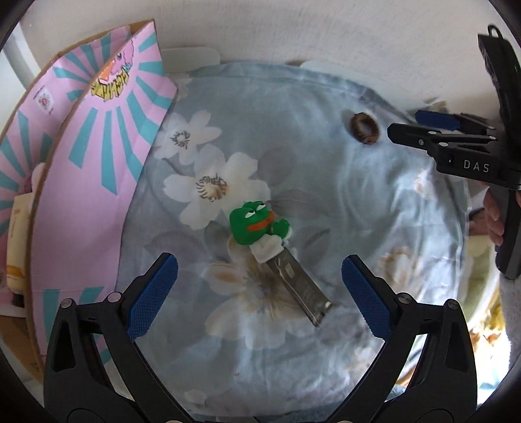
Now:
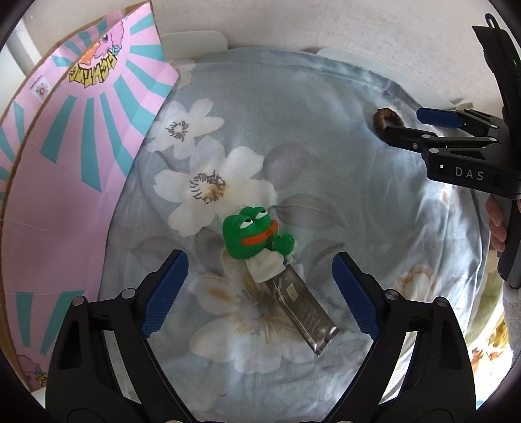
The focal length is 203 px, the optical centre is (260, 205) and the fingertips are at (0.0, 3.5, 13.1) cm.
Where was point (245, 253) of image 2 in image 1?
[250, 238]
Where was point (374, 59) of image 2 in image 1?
[351, 68]
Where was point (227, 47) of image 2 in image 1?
[219, 61]
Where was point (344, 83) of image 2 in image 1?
[324, 91]
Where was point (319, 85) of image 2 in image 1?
[303, 94]
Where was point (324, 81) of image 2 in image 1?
[306, 91]
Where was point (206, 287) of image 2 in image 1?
[216, 273]
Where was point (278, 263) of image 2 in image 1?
[277, 245]
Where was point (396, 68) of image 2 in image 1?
[371, 76]
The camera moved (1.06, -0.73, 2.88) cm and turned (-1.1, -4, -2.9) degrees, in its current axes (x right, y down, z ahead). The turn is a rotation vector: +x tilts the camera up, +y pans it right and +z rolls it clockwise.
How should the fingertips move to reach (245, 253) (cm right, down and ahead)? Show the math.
Match in image 1: (250, 238)
Lens distortion: small
Corrected for the turn = (250, 238) rotated by (1.1, 4, 2.9) degrees = (263, 234)
Shift in y = 234 - 253 = -19 px
Pixels from centre = 234 - 205 = 29 px
Depth = (focal length * move down - pixels from centre * move ahead) / shift = (203 * (-0.73) - 29 * 2.88) / (-19) = (-148.19 - 83.52) / (-19) = -231.71 / (-19) = 12.2 cm
Right of the camera = (x - centre x) * depth / focal length = (245 - 260) * 12.2 / 203 = -0.9 cm
Down from the camera = (y - centre y) * depth / focal length = (253 - 205) * 12.2 / 203 = 2.9 cm
Offset = (right, down, depth) - fingertips = (-0.9, 2.9, 12.2) - (0.0, 3.5, 13.1) = (-0.9, -0.6, -0.9) cm
Would closing now pinch that exact spot? yes
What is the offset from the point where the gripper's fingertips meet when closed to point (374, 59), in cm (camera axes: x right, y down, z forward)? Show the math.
Match in image 1: (351, 68)
Lens distortion: too large to triangulate
Estimated depth ≈ 15.8 cm
Right of the camera ≈ 13.0 cm
Down from the camera ≈ -16.8 cm
Offset = (right, down, depth) - fingertips = (13.0, -16.8, 15.8) - (0.0, 3.5, 13.1) = (13.0, -20.3, 2.7) cm
Would closing now pinch that exact spot? no
